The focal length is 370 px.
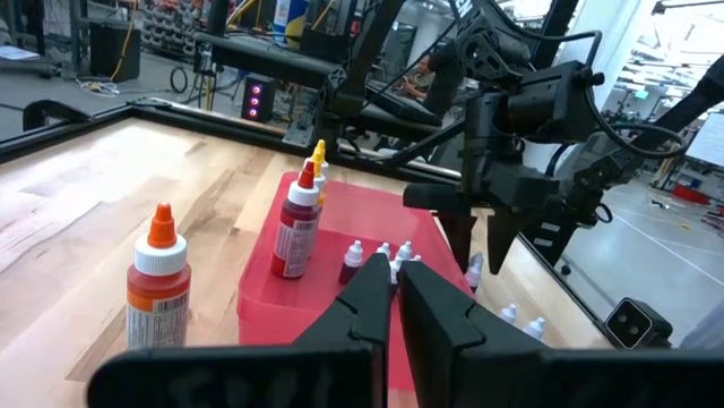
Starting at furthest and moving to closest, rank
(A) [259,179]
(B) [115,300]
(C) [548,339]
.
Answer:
(A) [259,179]
(C) [548,339]
(B) [115,300]

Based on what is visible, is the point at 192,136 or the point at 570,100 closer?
the point at 570,100

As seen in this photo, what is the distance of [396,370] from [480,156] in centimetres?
21.9

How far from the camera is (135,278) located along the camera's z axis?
213 mm

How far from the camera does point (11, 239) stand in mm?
326

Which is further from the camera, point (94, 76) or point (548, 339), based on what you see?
point (94, 76)

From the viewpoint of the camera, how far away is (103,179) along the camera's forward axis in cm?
45.9

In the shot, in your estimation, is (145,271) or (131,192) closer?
(145,271)

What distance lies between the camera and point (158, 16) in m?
4.148

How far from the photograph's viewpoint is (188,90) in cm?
403.6

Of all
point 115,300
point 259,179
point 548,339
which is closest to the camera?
point 115,300

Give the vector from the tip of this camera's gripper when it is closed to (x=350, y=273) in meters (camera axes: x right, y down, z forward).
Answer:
(-0.026, 0.054, 0.294)

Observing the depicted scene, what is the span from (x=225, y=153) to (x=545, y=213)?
0.720 metres

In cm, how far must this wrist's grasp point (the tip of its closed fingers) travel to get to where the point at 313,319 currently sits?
17.6

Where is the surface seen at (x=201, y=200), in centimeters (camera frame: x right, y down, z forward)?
(-21.7, -1.0, 48.6)

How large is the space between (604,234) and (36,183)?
12.716 feet

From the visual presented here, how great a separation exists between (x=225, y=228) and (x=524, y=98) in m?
0.362

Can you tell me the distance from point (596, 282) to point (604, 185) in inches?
82.88

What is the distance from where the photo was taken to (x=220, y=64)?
1.062 m

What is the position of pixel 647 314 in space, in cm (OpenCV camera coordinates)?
(34.0, 12.9, 43.6)

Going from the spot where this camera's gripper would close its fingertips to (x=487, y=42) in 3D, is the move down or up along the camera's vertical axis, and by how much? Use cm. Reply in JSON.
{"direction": "up", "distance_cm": 18.8}

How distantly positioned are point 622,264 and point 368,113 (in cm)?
285.5

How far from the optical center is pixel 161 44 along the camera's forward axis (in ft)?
14.177

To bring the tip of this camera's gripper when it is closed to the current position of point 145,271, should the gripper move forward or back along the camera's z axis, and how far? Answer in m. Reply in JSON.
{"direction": "forward", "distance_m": 0.101}

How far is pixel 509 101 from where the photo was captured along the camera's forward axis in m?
0.361

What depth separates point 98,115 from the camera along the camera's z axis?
1.969 feet

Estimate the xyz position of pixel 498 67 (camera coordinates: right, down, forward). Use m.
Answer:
(0.136, -0.142, 0.371)
